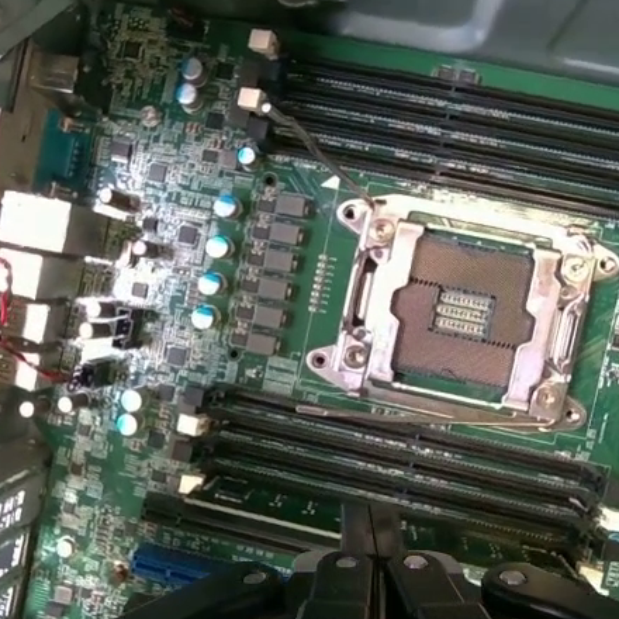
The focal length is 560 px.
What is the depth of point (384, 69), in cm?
20.0
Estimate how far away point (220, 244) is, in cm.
20.2
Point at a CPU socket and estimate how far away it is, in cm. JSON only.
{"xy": [466, 301], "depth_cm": 20.2}
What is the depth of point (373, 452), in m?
0.203
